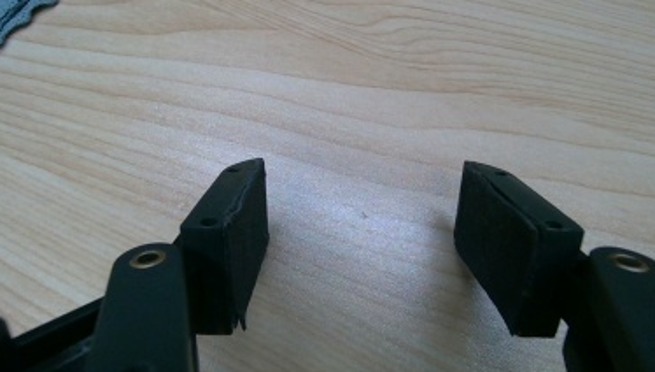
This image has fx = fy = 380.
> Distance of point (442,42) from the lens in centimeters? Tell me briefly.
Depth: 14.4 centimetres.
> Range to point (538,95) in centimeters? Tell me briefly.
Somewhere near 13.2 centimetres.
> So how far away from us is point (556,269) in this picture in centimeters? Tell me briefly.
About 6.4 centimetres.
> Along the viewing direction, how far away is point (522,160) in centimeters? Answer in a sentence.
Its depth is about 11.9 centimetres.
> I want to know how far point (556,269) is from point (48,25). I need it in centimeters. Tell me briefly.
About 18.8 centimetres, straight-line.
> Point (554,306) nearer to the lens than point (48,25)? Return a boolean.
True
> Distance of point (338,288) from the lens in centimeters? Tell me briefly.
Roughly 10.0 centimetres.
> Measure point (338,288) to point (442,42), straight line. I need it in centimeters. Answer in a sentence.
It comes to 10.1 centimetres.
